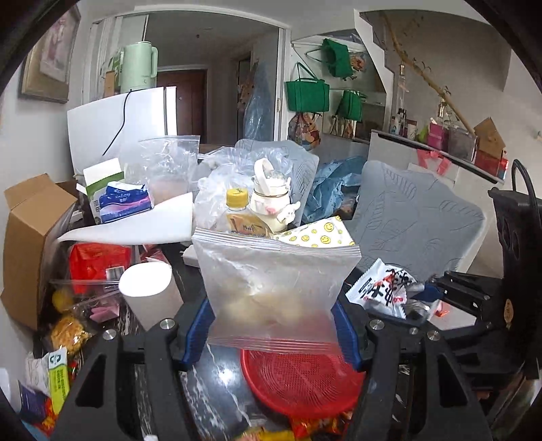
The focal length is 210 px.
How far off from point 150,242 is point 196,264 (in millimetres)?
142

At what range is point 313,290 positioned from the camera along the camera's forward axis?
0.341ft

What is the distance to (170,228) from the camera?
33.9cm

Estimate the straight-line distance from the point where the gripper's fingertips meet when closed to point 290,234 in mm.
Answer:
355

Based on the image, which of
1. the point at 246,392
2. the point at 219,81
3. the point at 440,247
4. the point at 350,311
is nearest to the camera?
the point at 350,311

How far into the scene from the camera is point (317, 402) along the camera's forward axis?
0.20m

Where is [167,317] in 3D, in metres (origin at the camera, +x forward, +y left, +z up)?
(0.228, 0.133, -0.112)

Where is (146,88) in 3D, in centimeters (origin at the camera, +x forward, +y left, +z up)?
(61.2, 52.4, 59.7)

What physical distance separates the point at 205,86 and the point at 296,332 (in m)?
3.99

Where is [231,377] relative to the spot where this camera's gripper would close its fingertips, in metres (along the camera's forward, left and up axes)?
(0.104, 0.054, -0.172)

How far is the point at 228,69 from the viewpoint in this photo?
2.45 meters

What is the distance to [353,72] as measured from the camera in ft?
5.55

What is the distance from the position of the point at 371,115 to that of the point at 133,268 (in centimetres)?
339.5

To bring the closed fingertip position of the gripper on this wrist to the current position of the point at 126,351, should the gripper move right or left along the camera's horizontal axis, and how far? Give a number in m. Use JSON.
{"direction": "left", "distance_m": 0.056}

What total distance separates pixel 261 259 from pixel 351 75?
8.279 feet

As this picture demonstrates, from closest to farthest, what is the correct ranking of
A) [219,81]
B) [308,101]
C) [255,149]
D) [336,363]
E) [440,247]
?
[336,363]
[440,247]
[255,149]
[308,101]
[219,81]

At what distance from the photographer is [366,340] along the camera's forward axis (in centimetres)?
6.7

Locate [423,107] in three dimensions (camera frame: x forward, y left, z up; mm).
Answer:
(1227, -1361, 1084)

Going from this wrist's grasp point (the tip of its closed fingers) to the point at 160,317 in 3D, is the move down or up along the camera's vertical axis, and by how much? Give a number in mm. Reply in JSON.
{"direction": "down", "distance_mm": 76}

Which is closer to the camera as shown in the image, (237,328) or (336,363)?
(237,328)

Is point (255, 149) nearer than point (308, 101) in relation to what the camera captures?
Yes

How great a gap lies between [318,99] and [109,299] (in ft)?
6.80

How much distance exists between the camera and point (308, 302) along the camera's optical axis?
10.4 cm

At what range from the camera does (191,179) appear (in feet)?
1.81

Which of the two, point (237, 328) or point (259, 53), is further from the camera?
point (259, 53)

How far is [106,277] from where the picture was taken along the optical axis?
28.5 cm

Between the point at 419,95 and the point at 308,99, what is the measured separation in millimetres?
1074
